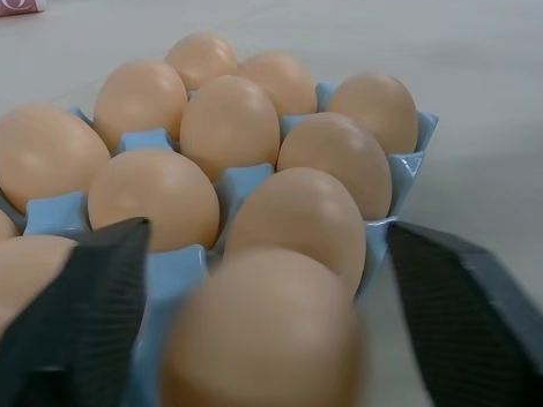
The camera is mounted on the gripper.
[request] Check if the surface at [354, 230] is closer to camera than the surface at [410, 130]. Reply YES or NO.
[reply] YES.
[request] Check if the surface at [348, 219] is closer to camera than the surface at [135, 236]. Reply YES or NO.
[reply] NO.
[request] Check if the surface at [83, 170] is closer to camera than the surface at [364, 241]. Reply YES or NO.
[reply] NO.
